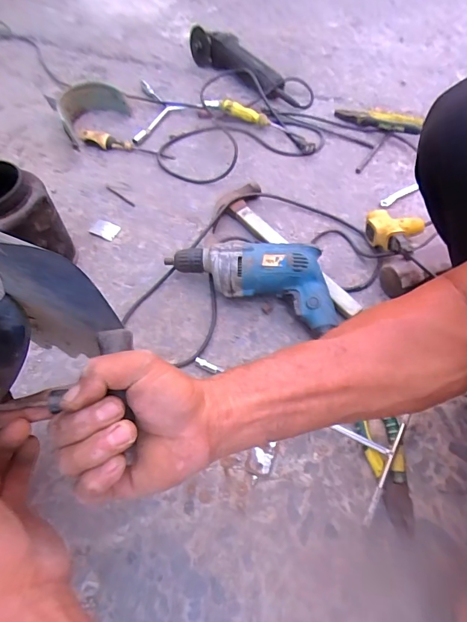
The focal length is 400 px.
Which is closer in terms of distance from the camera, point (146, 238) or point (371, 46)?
point (146, 238)

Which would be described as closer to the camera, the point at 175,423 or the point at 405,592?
the point at 175,423

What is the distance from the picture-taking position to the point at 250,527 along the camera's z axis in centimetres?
47.8

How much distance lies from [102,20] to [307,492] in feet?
4.687

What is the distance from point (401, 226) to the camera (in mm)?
661

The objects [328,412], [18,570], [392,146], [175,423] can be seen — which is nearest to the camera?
[18,570]

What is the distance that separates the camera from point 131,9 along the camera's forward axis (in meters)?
1.279

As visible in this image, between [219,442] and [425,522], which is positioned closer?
[219,442]

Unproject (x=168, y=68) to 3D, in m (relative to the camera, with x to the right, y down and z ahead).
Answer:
(-0.174, -0.655, 1.075)

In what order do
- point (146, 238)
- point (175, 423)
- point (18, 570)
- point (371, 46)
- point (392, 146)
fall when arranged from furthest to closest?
point (371, 46), point (392, 146), point (146, 238), point (175, 423), point (18, 570)

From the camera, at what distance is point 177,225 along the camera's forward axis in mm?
752

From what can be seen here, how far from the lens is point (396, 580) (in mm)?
435

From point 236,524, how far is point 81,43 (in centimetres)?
130.5

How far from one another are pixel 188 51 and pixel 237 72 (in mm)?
227

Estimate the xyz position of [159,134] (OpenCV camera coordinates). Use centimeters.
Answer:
(-16.4, -39.3, 88.6)

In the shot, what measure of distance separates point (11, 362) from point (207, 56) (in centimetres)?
98.8

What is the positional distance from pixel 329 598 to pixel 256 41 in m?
1.270

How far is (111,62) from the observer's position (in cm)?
108.3

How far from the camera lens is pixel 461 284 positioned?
303 mm

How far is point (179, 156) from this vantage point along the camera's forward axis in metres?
0.856

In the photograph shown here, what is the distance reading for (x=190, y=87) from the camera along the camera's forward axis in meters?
1.003

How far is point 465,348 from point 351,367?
0.281 feet

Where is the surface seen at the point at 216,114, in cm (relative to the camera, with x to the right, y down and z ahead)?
(-3.7, -43.6, 88.5)
